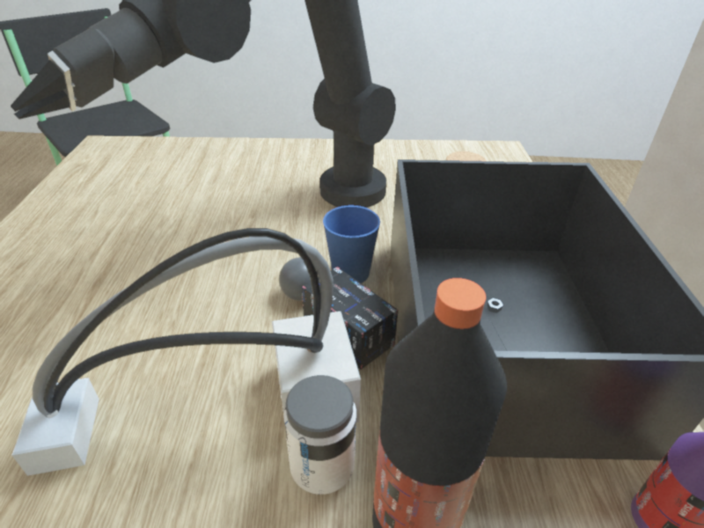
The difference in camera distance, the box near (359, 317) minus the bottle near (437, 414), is 31.0 centimeters.
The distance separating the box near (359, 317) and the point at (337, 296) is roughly 5.0 centimeters.
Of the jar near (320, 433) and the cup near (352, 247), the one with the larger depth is the cup.
